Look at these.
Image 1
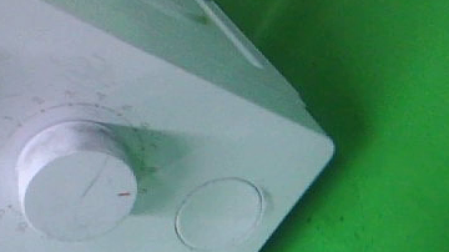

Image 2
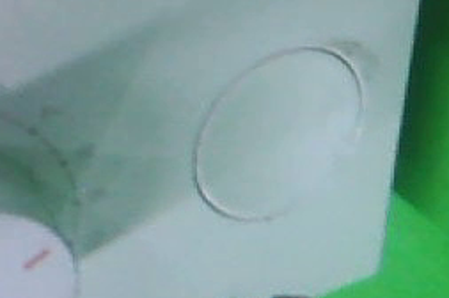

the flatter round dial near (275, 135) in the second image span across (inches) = 1.3
